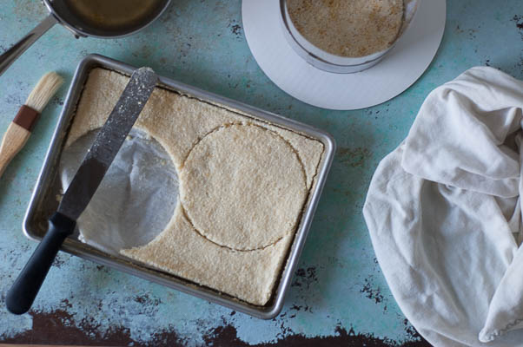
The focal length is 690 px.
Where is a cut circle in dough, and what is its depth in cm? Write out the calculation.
Location: (242, 186)
Edge pixels: (194, 146), (294, 229)
Apparent size = sqrt((294 - 194)^2 + (229 - 146)^2) = 130 px
Actual size: about 15.8 cm
Depth = focal length * actual size / apparent size = 690 * 15.8 / 130 = 83.9 cm
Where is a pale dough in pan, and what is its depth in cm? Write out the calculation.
Location: (179, 145)
Edge pixels: (101, 68), (280, 271)
Apparent size = sqrt((280 - 101)^2 + (271 - 68)^2) = 271 px
Actual size: about 32.9 cm
Depth = focal length * actual size / apparent size = 690 * 32.9 / 271 = 83.8 cm
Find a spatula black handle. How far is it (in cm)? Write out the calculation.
Location: (38, 265)
Edge pixels: (11, 312), (66, 217)
Apparent size = sqrt((66 - 11)^2 + (312 - 217)^2) = 110 px
Actual size: about 12.6 cm
Depth = focal length * actual size / apparent size = 690 * 12.6 / 110 = 79.0 cm
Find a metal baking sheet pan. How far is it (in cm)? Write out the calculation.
Location: (88, 252)
Edge pixels: (46, 159), (307, 232)
Apparent size = sqrt((307 - 46)^2 + (232 - 159)^2) = 271 px
Actual size: about 32.6 cm
Depth = focal length * actual size / apparent size = 690 * 32.6 / 271 = 83.0 cm
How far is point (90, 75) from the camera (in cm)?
84.0
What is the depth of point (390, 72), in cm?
87.3
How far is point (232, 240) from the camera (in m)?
0.837
